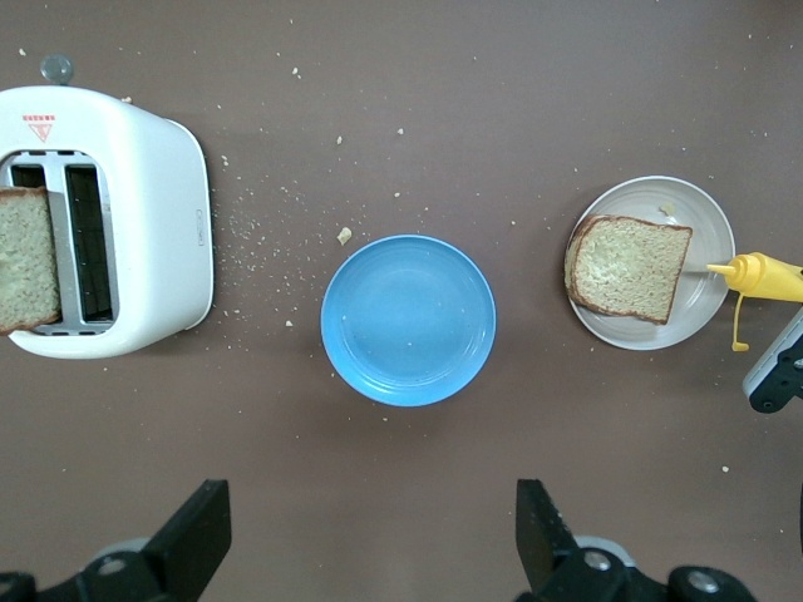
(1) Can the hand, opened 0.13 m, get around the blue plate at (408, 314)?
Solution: no
